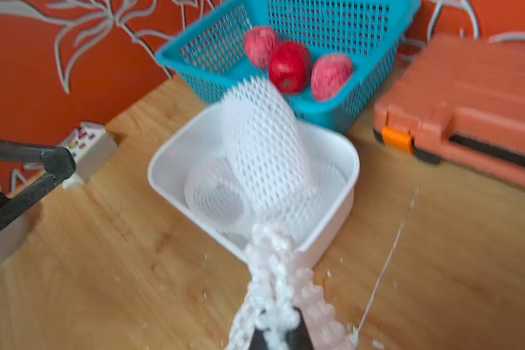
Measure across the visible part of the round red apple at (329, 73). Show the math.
True span ≈ 6.9 cm
Opposite edges: (313, 94), (345, 55)
Apparent span = √((345 − 313)² + (94 − 55)²) = 50 px
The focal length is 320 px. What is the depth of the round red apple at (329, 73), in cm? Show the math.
Distance from the camera = focal length × true span ÷ apparent span = 320 × 6.9 ÷ 50 = 44.2 cm
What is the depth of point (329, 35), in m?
0.58
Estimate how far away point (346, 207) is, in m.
0.34
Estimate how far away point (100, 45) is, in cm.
61.9
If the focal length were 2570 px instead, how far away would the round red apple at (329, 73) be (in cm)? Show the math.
Distance from the camera = focal length × true span ÷ apparent span = 2570 × 6.9 ÷ 50 = 354.7 cm
